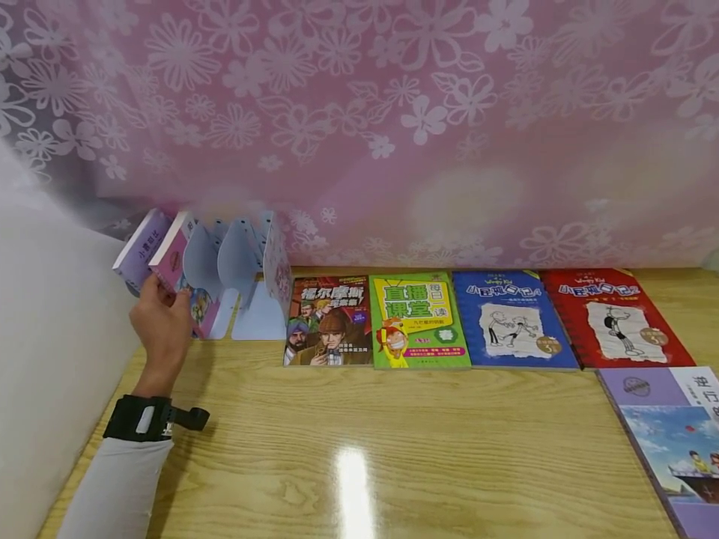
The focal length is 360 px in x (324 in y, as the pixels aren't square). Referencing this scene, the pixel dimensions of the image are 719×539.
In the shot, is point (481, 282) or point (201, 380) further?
point (481, 282)

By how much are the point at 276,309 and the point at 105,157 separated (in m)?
0.364

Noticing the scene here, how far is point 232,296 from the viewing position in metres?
0.664

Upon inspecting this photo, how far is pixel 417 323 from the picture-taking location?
620 millimetres

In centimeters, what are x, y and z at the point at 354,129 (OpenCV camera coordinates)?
(-0.6, -19.7, 46.1)

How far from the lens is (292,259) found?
673 millimetres

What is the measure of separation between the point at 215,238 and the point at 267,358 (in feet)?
0.829

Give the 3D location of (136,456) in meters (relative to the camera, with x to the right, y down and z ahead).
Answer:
(-0.252, 0.236, 0.382)

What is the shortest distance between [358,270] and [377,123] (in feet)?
1.066

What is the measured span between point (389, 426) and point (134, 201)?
0.543 meters

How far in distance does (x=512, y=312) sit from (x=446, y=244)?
0.541ft

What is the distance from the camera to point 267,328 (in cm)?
61.5

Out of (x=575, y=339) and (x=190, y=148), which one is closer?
(x=190, y=148)

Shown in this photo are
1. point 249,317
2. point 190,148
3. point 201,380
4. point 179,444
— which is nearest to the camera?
point 190,148

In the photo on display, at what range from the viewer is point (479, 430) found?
1.661 feet

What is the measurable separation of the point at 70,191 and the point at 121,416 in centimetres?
33.4

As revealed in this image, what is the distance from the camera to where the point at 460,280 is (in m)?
0.684

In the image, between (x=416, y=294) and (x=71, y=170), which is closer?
(x=71, y=170)

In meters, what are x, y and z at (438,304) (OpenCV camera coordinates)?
(0.136, 0.067, 0.645)

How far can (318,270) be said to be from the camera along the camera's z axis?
0.714 m

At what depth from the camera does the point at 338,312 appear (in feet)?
2.103

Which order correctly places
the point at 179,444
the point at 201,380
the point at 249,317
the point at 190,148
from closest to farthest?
the point at 190,148 < the point at 179,444 < the point at 201,380 < the point at 249,317

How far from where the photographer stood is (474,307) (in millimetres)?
639
